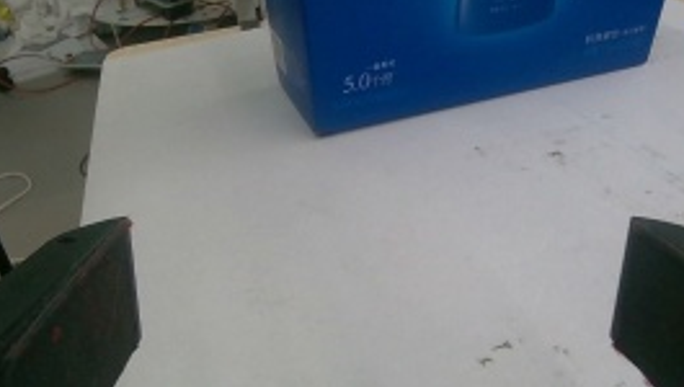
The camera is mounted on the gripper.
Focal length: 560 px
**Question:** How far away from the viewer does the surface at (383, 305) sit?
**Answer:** Its depth is about 10.1 inches.

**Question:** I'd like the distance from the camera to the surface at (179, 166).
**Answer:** Looks like 15.2 inches.

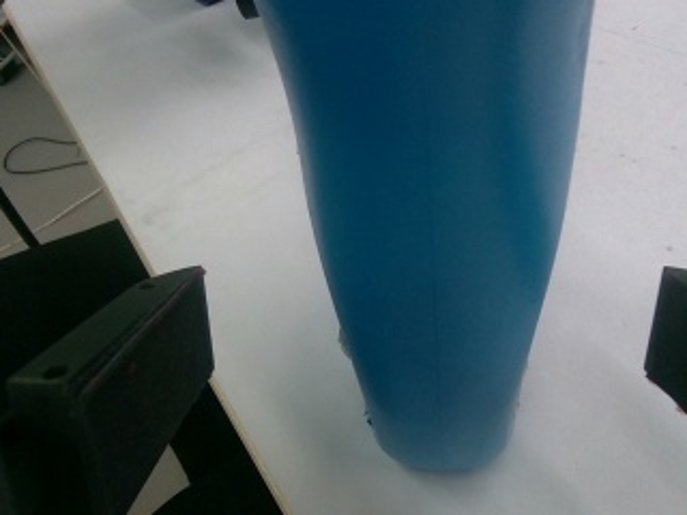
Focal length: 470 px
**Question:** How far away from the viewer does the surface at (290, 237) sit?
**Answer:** Its depth is about 8.1 inches.

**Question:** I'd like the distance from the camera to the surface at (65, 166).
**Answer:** Looks like 68.2 inches.

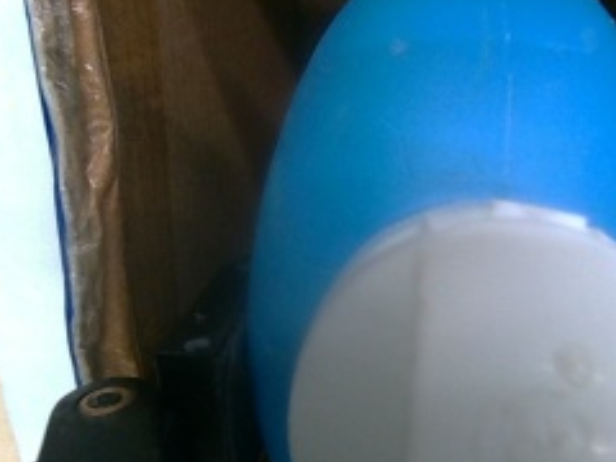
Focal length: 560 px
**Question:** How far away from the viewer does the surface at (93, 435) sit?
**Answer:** Its depth is about 2.6 inches.

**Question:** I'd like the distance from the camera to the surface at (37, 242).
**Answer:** Looks like 9.9 inches.

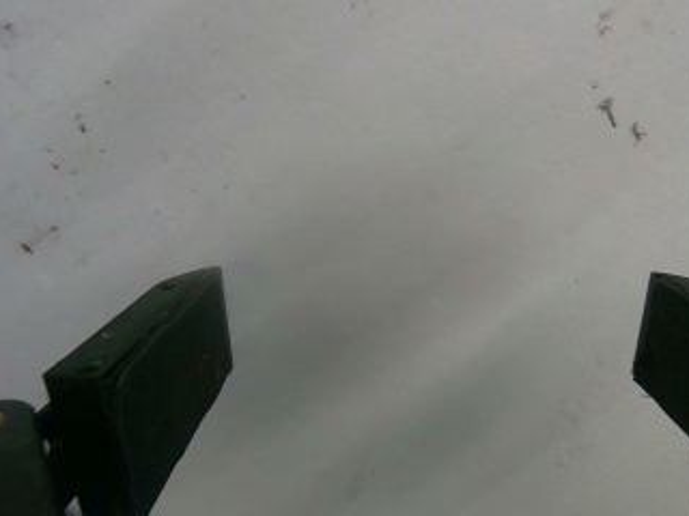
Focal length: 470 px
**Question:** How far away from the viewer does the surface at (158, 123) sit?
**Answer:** Its depth is about 4.0 inches.

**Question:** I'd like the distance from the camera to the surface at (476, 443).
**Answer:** Looks like 5.5 inches.

